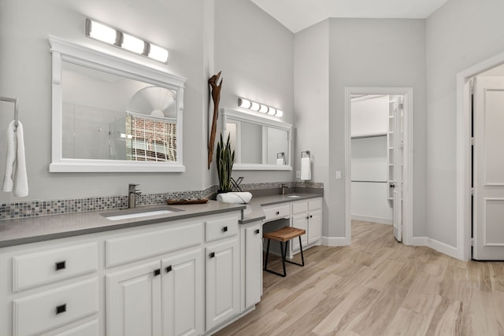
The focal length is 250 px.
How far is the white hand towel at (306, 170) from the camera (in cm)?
374.6
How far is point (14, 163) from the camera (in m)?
1.240
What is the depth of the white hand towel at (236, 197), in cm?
247.7
